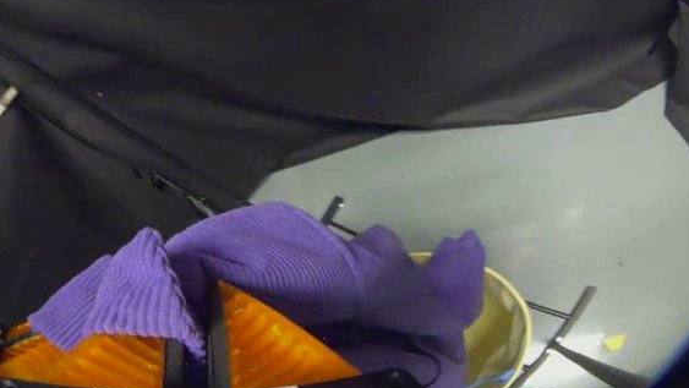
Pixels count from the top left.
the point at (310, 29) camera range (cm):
65.8
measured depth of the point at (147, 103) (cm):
74.7
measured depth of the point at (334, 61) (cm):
73.4
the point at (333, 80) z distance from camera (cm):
77.7
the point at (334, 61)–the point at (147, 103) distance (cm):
42.0
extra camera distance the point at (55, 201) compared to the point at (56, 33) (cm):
24.3
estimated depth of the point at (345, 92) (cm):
81.2
